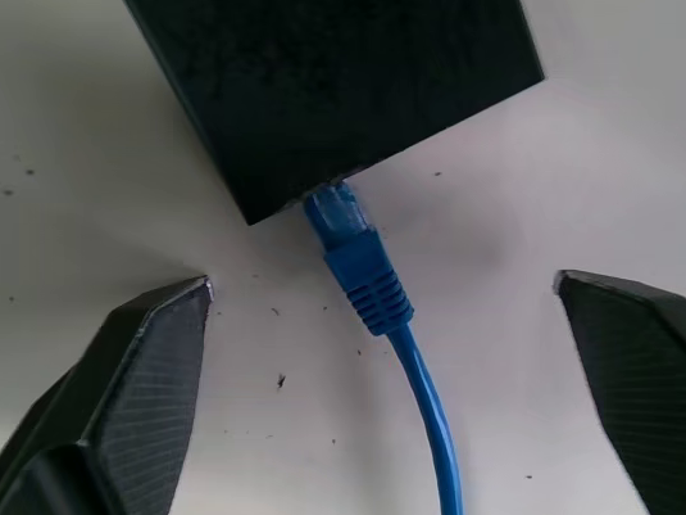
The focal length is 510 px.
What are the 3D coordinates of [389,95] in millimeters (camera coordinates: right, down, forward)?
(7, -25, 78)

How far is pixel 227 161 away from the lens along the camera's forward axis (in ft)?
0.249

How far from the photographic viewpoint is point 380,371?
0.369 ft

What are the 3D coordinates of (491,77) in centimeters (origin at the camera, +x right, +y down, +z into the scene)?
(2.3, -2.8, 8.0)

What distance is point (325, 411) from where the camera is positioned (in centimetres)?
11.4

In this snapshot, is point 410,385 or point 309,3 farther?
point 410,385

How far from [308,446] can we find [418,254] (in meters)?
0.051

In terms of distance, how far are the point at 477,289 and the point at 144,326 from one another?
0.070 m

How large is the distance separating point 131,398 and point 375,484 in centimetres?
7.6

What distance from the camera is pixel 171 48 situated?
0.071 metres

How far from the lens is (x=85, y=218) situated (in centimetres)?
9.2

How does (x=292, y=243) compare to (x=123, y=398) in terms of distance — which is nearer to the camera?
(x=123, y=398)

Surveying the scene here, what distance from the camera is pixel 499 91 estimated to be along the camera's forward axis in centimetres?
8.1

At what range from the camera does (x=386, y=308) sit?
3.77 inches

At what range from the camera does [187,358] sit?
85 millimetres

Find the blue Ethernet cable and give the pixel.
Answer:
(378, 303)

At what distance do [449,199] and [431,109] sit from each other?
0.096ft

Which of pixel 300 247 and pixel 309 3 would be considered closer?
pixel 309 3
